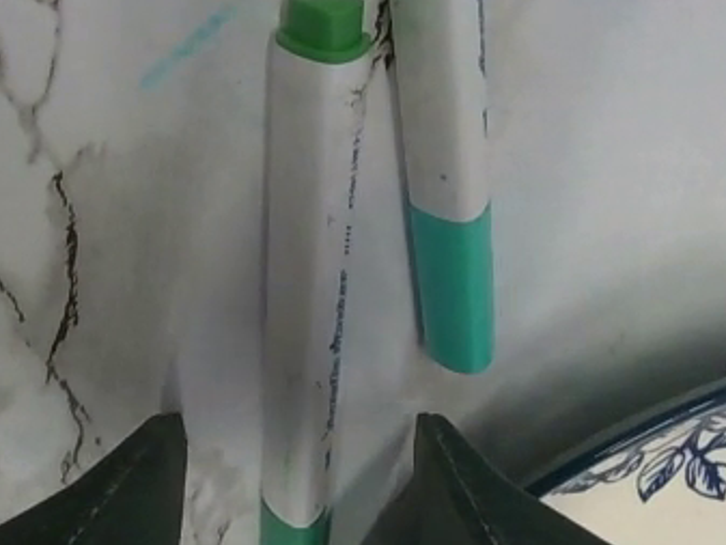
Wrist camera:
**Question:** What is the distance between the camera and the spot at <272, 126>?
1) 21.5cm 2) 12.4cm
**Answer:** 2

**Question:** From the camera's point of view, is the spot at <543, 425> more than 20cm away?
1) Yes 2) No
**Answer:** 2

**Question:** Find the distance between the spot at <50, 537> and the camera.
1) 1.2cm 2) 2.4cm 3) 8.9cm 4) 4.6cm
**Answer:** 3

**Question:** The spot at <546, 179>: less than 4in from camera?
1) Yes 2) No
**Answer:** 2

